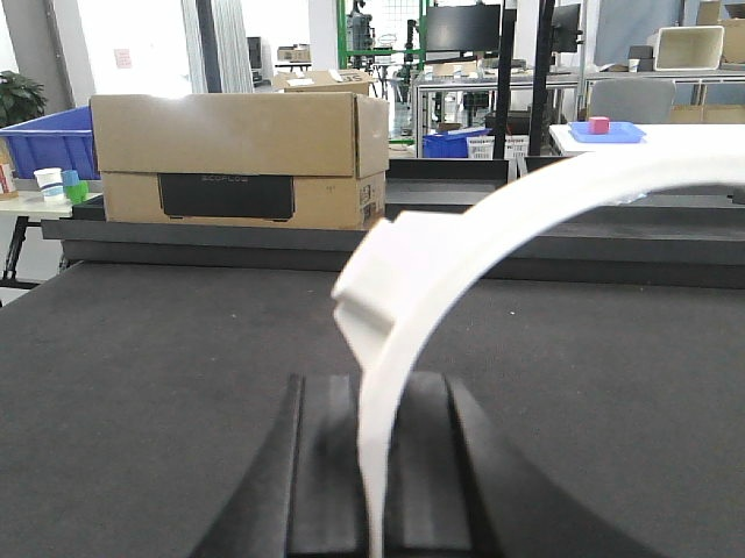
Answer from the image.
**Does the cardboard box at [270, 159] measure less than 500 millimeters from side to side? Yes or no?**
yes

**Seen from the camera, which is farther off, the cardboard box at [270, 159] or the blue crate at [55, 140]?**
the blue crate

